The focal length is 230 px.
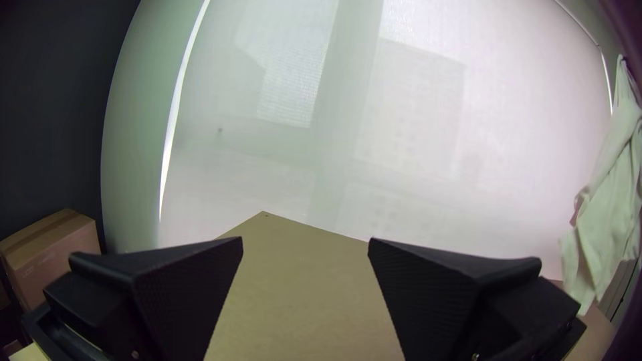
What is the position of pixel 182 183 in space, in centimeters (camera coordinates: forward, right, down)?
(68.5, -40.5, 0.0)

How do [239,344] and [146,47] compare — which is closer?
[239,344]

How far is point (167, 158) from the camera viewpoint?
0.696m

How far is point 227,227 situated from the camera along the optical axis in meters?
0.657

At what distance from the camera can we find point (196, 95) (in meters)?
0.646

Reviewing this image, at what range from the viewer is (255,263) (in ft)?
1.176

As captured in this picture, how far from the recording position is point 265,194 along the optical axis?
620 mm

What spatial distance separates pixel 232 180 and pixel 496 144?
2.485 ft

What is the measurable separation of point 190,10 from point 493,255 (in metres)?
1.350

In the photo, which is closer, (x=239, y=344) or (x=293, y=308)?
(x=239, y=344)

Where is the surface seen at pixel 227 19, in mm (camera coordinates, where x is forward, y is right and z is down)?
(596, -265, -549)

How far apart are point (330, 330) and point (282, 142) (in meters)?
0.466

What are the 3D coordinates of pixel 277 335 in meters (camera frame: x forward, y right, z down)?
(0.215, -0.032, 0.170)

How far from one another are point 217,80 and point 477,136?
0.764 metres

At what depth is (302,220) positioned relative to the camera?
60.3 cm

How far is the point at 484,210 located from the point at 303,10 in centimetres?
77.0

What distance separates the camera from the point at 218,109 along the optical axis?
0.631 meters

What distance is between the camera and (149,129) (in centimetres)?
71.0

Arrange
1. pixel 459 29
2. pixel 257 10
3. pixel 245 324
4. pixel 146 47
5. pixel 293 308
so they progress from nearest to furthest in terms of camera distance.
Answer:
pixel 245 324, pixel 293 308, pixel 459 29, pixel 257 10, pixel 146 47

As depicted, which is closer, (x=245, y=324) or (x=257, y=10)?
(x=245, y=324)

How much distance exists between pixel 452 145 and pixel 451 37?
318 mm

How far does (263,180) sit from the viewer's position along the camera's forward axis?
61.8 centimetres

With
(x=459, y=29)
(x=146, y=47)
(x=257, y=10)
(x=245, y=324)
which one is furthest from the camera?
(x=146, y=47)
